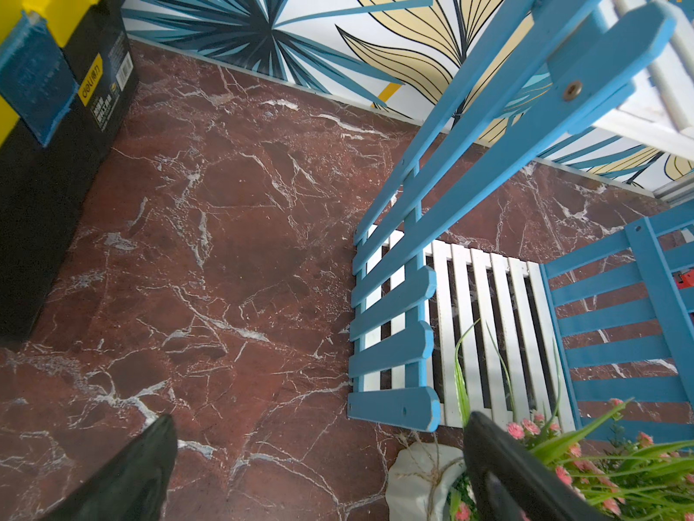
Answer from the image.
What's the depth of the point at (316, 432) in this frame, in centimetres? 29.1 centimetres
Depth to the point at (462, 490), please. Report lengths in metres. 0.197 metres
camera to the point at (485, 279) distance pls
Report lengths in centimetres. 41.2 centimetres
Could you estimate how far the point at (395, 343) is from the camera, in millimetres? 213 millimetres
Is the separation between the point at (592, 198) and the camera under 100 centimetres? Yes
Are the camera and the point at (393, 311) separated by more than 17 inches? No
